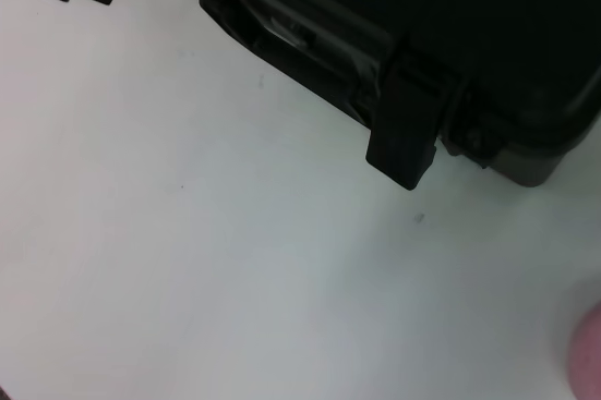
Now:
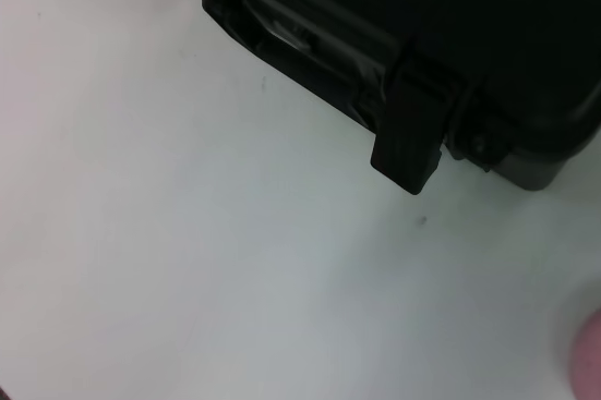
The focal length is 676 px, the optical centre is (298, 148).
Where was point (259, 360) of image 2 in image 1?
[257, 358]
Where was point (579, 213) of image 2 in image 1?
[577, 209]
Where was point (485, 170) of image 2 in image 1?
[482, 166]
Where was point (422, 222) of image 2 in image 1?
[420, 219]
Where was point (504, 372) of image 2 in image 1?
[502, 369]
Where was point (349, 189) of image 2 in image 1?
[347, 186]
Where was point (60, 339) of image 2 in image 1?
[59, 338]
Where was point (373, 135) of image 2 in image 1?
[369, 131]
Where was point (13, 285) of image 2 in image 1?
[12, 284]
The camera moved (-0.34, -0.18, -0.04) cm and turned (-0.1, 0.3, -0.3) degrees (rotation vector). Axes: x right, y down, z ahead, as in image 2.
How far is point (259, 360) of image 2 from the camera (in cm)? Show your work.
Match in image 1: (257, 358)
Lens distortion: small
With the camera's turn undone = (257, 358) rotated by (0.1, -0.3, 0.3) degrees = (252, 357)
Parallax in x = 252 − 259 = -7 px, too small to triangulate
Depth by eye ≈ 34.0 cm
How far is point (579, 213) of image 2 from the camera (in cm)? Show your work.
Match in image 1: (577, 209)
Lens distortion: small
With the camera's turn undone = (577, 209) rotated by (0.1, -0.3, 0.3) degrees = (573, 209)
Parallax in x = 573 − 579 = -6 px, too small to triangulate
Depth by eye ≈ 31.6 cm
